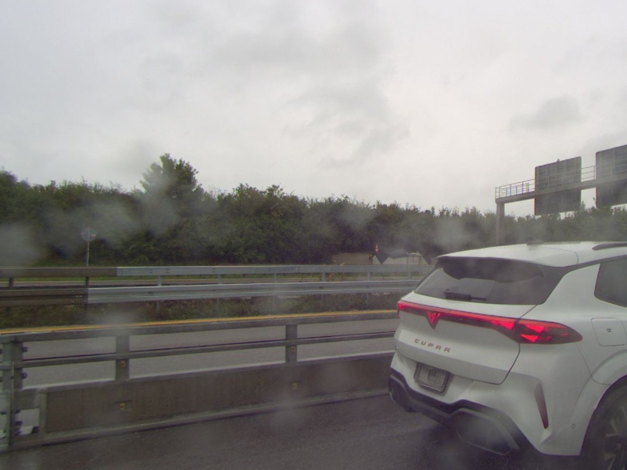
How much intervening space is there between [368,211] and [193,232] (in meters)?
16.4

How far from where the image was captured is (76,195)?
36319 millimetres

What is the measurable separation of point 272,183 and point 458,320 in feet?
130

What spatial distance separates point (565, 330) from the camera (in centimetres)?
272

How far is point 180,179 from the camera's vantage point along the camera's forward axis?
125 ft

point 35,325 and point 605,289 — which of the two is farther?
point 35,325

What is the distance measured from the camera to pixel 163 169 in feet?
125

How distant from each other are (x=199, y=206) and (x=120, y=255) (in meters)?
6.37

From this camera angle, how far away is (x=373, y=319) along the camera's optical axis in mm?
2769

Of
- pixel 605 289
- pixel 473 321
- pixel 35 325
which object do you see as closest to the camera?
pixel 473 321

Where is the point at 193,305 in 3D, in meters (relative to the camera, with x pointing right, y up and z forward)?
(-2.78, -1.61, 12.63)

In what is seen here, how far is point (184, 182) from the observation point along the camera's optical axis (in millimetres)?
38088

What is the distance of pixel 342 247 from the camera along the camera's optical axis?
43.7 meters

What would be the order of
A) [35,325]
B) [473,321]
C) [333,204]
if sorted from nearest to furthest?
[473,321], [35,325], [333,204]

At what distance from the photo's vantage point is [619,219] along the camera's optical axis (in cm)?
5651

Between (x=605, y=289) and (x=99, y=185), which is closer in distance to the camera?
(x=605, y=289)

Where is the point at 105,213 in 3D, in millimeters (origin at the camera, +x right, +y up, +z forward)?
(-13265, 1275, 35600)

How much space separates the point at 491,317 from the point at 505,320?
2.9 inches

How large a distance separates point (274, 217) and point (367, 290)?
37.2 meters

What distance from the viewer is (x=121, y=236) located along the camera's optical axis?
116 ft

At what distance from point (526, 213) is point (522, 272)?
199 feet

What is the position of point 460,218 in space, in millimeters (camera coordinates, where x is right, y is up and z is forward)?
(14452, 1591, 48938)

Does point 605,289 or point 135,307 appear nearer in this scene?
point 605,289
